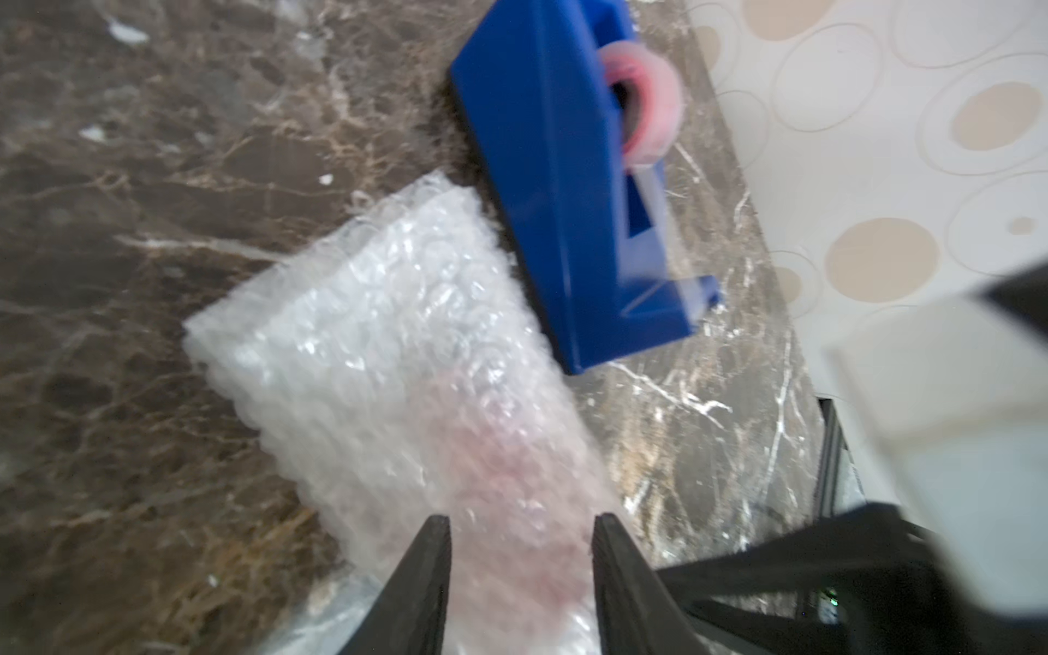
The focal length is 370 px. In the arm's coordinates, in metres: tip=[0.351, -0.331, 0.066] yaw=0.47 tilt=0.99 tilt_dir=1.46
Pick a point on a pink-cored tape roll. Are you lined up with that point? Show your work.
Pink-cored tape roll: pixel (645, 76)
Spot straight below the gripper: (428, 511)
Offset right in the image ~ 0.034 m
Offset up in the image ~ 0.145 m
Image right, in the arm's axes = (cos(yaw), sin(yaw)) = (cos(0.47), sin(0.47)) = (0.892, 0.453)
Image up, in the arm's axes = (-sin(yaw), cos(yaw)) = (-0.453, 0.892)
Move = offset right * image right + offset up * image up = 0.034 * (0.892, 0.453) + 0.145 * (-0.453, 0.892) = (-0.035, 0.145) m
New position = tip + move = (0.351, -0.331) + (-0.035, 0.145) = (0.316, -0.186) m
Distance to move = sqrt((-0.035)**2 + 0.145**2) = 0.149 m
Lined up (within 0.02 m)? 0.149 >= 0.02, so no
